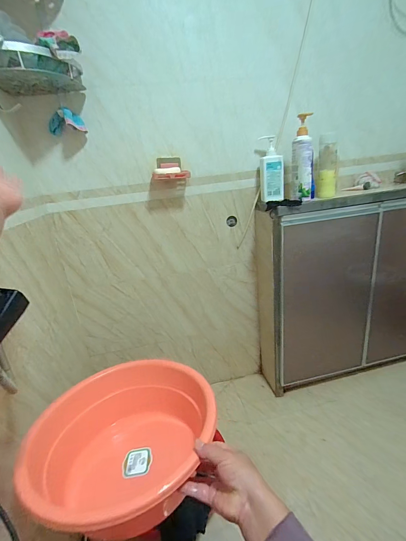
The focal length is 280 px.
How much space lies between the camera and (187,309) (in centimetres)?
115.7

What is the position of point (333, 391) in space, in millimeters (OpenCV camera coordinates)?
(558, 519, 1183)

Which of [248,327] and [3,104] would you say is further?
[248,327]

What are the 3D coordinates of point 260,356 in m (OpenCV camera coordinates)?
(0.267, 0.402, 1.288)

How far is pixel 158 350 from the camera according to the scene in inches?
46.53

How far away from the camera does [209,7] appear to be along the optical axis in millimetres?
825

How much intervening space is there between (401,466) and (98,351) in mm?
1123

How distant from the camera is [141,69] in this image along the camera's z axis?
0.836 meters

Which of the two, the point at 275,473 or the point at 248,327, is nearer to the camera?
the point at 275,473

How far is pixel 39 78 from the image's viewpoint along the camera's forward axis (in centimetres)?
72.2

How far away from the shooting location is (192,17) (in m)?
0.834

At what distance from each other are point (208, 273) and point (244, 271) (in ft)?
0.495

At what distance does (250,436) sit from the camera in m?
1.007

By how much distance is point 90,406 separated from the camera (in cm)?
59.2

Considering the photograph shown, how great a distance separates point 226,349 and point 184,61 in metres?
1.086

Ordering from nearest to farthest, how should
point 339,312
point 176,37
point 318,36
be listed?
point 176,37 < point 318,36 < point 339,312

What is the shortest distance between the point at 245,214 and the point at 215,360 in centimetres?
65.2

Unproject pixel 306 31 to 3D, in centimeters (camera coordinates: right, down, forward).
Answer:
(33.4, -77.5, 89.5)

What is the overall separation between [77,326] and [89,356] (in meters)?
0.145

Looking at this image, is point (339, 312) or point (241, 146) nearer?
point (241, 146)

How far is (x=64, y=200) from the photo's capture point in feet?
3.019

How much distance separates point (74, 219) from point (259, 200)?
0.672 m

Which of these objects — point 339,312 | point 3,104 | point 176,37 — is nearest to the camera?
point 3,104
